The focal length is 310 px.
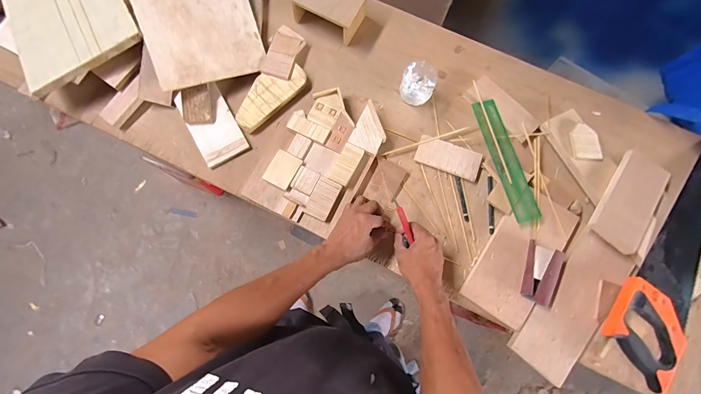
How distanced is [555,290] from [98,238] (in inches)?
63.36

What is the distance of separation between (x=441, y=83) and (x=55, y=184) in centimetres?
163.2

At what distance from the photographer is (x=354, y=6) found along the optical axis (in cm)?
62.4

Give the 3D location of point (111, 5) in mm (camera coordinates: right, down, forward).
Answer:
(-456, -367, 599)

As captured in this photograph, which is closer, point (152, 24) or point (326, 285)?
point (152, 24)

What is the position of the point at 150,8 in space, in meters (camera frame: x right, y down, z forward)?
(-0.379, -0.356, 0.593)

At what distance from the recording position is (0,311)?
1.229 metres

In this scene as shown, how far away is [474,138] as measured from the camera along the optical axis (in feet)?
2.073

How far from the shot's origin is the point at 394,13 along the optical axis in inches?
27.26

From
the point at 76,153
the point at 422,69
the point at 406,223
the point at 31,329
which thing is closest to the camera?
the point at 406,223

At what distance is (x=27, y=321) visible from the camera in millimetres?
1227

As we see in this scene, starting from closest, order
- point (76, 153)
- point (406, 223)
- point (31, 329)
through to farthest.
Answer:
point (406, 223) → point (31, 329) → point (76, 153)

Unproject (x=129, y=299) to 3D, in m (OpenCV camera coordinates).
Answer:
(-0.880, 0.408, 1.247)

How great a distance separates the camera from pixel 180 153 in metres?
0.625

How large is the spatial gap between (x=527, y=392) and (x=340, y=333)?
4.138ft

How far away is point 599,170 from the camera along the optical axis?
60.5 centimetres

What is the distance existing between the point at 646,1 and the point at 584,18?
120 millimetres

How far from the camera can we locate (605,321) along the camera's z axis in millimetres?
537

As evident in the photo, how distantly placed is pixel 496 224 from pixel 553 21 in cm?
65.7

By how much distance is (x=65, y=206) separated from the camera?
51.77 inches

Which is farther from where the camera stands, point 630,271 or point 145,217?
point 145,217

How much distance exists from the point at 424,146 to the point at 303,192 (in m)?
0.255
